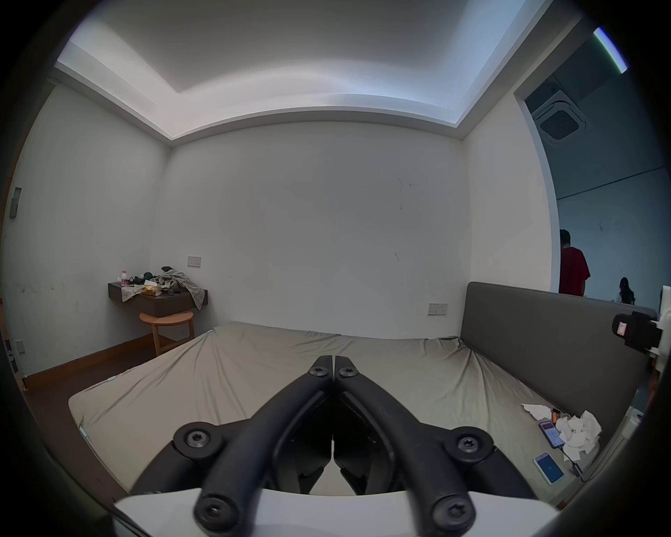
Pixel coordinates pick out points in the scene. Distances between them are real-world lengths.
The spot at pixel 321,170 and the spot at pixel 206,417 sit about 1.73m from each other.
Looking through the camera, the spot at pixel 399,119 is about 1.38m away.
The direct distance between the spot at pixel 211,283 and the spot at pixel 399,119 works out to 2.24m.
The estimated depth of the spot at pixel 206,417 from the camera is 0.47m.
